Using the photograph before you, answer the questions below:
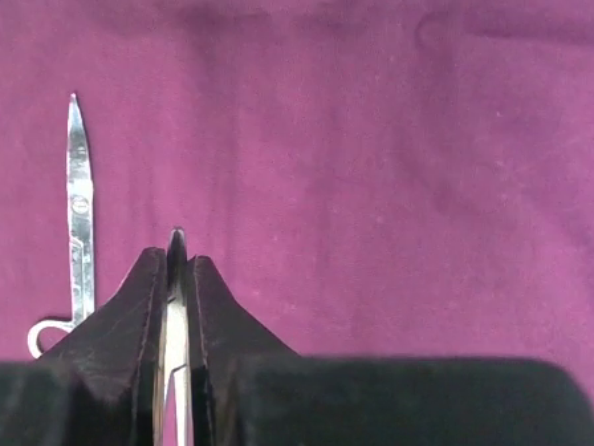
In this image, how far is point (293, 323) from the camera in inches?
10.12

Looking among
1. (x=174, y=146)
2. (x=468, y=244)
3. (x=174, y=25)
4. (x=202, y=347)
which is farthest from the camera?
(x=468, y=244)

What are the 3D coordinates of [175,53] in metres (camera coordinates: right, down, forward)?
(-0.043, -0.060, 0.197)

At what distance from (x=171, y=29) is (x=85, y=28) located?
3.1 centimetres

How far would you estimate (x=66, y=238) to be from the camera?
0.755 feet

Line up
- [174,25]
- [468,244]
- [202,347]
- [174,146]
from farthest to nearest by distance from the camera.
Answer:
[468,244]
[174,146]
[174,25]
[202,347]

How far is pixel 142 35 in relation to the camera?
0.634 feet

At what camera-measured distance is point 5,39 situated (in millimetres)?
189

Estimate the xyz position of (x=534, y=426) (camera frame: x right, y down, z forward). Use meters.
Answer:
(0.013, 0.011, 0.035)

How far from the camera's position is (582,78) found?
215 mm

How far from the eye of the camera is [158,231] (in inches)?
9.13

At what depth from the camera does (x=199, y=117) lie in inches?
8.25

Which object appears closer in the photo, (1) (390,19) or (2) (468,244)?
(1) (390,19)

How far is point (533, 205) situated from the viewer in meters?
0.237

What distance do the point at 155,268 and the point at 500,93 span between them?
0.481 feet

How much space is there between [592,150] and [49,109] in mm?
200

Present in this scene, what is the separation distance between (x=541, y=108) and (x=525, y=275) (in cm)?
7.0

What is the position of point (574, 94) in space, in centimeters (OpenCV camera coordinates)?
(9.4, -4.5, 21.8)

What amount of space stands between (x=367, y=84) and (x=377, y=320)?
0.341 ft

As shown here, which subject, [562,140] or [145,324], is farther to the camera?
[562,140]

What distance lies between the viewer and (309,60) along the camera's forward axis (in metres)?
0.203

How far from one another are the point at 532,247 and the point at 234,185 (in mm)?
120

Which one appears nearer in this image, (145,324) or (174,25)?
(145,324)
